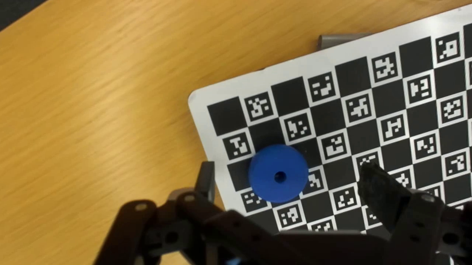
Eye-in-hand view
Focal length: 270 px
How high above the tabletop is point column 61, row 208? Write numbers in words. zero centimetres
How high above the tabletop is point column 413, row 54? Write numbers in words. two centimetres
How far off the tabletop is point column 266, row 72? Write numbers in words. two centimetres
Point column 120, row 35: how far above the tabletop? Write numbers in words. zero centimetres
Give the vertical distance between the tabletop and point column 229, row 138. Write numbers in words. two centimetres
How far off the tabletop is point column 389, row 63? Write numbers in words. two centimetres
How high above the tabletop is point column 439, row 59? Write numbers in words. two centimetres
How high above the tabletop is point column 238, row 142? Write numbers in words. two centimetres
